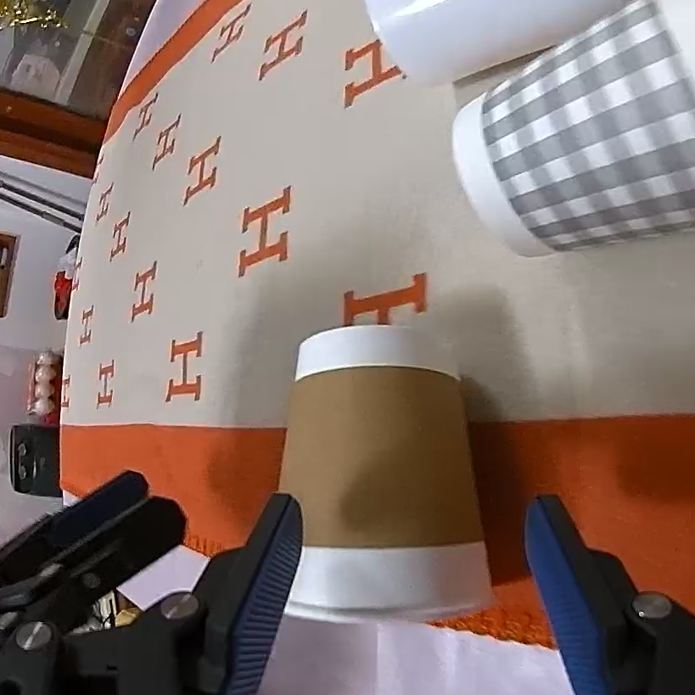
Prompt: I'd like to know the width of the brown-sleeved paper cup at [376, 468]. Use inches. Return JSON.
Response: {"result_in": 2.2}

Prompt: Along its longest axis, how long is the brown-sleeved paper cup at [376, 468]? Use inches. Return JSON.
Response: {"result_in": 3.2}

